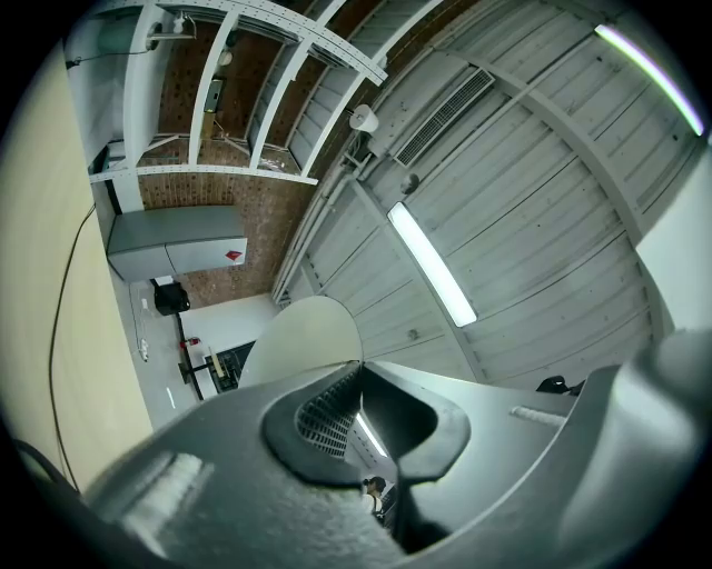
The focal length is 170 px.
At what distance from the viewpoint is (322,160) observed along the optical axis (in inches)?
71.05

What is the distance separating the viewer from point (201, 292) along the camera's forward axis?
266.6 cm

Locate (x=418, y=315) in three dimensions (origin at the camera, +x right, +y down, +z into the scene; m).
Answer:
(0.692, 0.401, 1.838)

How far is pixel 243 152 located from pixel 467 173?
2166 millimetres

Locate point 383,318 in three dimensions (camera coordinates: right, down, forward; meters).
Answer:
(0.338, 0.518, 2.217)

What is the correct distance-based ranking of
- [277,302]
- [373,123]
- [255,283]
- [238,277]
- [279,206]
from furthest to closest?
[277,302] → [255,283] → [238,277] → [279,206] → [373,123]

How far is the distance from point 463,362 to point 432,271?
34.97 inches

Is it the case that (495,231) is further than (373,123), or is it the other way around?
(495,231)

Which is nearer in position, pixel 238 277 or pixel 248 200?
pixel 248 200

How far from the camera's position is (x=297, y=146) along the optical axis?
49.19 inches

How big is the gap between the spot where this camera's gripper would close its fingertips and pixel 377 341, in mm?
2416

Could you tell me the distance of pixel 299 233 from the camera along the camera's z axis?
261.6cm

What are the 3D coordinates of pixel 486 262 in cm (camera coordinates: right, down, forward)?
(113.5, -15.2, 127.5)

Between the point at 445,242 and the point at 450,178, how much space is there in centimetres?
63.2

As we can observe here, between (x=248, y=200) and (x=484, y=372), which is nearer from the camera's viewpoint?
(x=484, y=372)

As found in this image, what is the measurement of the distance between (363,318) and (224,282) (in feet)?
9.264

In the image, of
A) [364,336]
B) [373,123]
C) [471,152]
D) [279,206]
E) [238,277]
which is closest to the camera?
[373,123]

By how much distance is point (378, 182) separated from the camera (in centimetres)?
189.6

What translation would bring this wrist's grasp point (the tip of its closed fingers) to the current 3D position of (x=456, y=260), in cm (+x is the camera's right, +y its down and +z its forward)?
(92.6, -23.8, 135.1)

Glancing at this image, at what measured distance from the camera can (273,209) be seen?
2093mm

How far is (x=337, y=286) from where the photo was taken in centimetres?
278.3

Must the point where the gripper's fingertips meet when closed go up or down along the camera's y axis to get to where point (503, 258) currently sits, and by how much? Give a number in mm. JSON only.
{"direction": "up", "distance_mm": 239}

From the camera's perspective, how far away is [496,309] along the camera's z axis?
1259 millimetres

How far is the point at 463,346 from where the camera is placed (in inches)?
52.64

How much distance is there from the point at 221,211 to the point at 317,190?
4.143ft

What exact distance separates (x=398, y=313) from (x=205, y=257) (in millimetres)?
2288

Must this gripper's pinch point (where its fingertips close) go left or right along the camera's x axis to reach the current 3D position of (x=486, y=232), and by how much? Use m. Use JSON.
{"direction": "right", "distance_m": 1.112}
